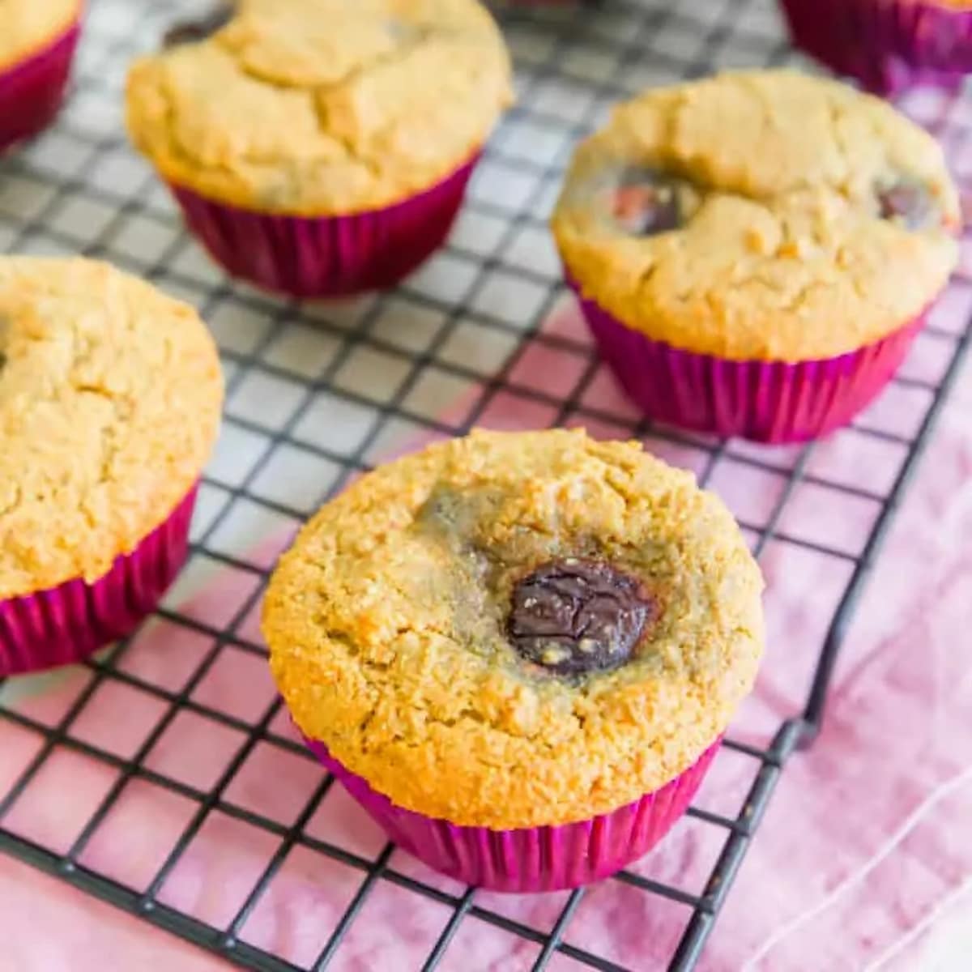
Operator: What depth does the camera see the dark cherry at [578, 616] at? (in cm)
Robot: 31.1 cm
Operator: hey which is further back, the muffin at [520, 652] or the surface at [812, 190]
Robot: the surface at [812, 190]
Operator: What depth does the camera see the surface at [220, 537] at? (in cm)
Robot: 38.2 cm
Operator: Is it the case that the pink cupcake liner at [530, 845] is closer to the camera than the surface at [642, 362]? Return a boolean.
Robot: true
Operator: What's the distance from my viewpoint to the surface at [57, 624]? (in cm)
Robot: 34.6 cm
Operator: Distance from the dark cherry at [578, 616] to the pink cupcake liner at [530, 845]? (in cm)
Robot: 3.4 cm
